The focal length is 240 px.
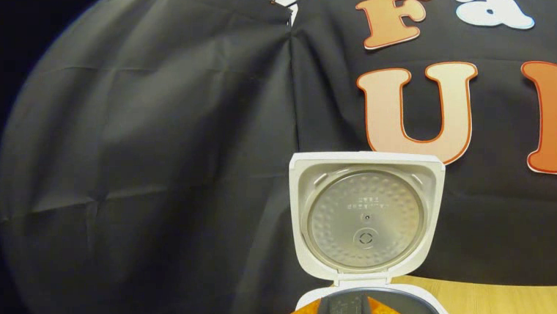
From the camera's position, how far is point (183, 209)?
0.571 meters

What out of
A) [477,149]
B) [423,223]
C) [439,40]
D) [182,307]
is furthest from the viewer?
[182,307]

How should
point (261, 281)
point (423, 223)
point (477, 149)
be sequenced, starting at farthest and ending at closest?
point (261, 281) → point (477, 149) → point (423, 223)

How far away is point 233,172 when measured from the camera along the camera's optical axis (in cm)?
68.0

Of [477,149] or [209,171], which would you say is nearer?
[477,149]

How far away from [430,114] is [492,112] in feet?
0.499

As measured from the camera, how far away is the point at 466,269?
1.268 feet

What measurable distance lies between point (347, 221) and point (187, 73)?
2.062 ft

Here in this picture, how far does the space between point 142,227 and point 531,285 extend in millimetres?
1043

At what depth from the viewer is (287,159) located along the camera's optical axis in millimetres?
795

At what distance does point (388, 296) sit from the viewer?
29.6 cm

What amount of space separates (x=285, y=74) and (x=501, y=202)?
0.846 m

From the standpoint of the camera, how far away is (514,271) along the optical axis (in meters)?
0.283

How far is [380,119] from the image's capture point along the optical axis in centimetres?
57.9

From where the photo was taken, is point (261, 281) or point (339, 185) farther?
point (261, 281)

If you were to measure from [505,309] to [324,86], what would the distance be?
959 mm

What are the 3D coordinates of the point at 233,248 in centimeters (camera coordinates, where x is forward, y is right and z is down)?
(62.8, -14.3, 28.8)

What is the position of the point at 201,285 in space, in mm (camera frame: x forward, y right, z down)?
(546, -245, 380)

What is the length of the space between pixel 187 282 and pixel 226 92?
0.621 meters

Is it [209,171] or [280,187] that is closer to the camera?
[209,171]

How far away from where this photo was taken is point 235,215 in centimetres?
65.8

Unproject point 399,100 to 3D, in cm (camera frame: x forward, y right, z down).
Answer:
(53.1, 29.3, -17.9)

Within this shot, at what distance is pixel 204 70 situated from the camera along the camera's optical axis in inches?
26.15
